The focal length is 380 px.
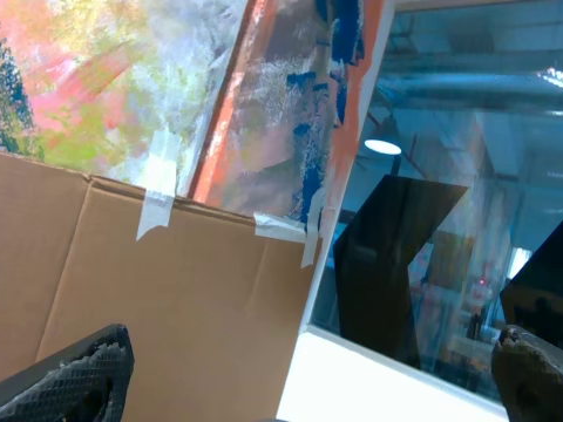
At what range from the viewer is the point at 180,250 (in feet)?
2.068

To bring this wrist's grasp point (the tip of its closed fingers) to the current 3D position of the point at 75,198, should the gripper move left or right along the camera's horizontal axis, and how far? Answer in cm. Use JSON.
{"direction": "left", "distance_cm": 26.2}

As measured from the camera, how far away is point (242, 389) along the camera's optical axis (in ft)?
2.689

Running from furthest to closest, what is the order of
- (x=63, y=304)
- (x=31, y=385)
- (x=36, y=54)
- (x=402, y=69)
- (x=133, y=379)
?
1. (x=402, y=69)
2. (x=133, y=379)
3. (x=63, y=304)
4. (x=36, y=54)
5. (x=31, y=385)

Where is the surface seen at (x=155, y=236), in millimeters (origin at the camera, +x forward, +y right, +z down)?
(588, -188, 38)

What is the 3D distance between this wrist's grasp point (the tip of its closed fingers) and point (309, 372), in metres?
0.918

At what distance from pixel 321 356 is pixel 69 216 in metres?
0.670

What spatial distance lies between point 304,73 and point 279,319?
54.8 cm

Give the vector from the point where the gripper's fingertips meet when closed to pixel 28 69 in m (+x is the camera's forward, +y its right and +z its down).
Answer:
(0.346, -0.286, -0.191)

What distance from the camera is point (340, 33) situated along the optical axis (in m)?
0.863

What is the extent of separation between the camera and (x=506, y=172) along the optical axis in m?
0.793

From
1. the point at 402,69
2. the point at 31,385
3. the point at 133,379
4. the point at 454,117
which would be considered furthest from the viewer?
the point at 402,69

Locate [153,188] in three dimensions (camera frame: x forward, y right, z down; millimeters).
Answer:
(580, -189, -34)

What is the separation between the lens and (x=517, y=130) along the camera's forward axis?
790 millimetres

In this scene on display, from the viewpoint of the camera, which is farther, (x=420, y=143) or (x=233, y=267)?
(x=420, y=143)

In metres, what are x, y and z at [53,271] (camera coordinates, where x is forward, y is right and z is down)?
(0.487, -0.280, 0.074)

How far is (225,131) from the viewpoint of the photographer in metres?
0.669

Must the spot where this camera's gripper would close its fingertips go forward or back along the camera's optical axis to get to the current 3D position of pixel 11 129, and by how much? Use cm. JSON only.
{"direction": "forward", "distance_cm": 34.1}

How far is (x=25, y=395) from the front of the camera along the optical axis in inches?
2.61

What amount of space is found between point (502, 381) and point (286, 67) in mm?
744

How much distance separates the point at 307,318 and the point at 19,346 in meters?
0.642

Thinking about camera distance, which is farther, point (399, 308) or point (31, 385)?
point (399, 308)

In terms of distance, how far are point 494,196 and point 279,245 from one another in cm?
48.2

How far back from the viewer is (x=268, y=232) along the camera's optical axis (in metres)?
0.795

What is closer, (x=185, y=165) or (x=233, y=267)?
(x=185, y=165)

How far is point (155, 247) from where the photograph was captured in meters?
0.592

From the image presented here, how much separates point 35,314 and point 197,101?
36.8 centimetres
